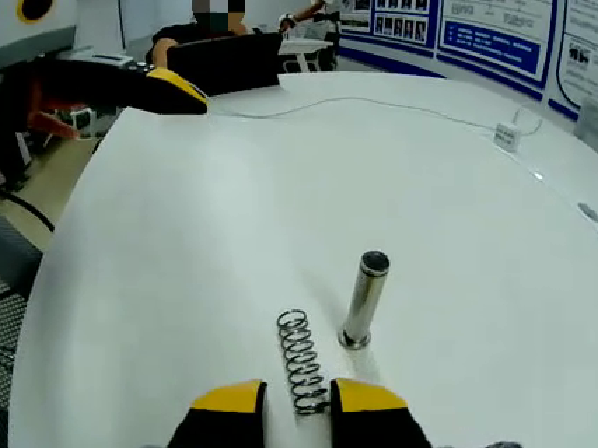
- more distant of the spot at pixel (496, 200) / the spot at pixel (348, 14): the spot at pixel (348, 14)
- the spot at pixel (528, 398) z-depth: 10.2 centimeters
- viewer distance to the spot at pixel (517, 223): 22.2 centimeters
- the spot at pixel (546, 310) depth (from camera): 14.7 centimeters
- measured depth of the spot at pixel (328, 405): 11.3 centimeters
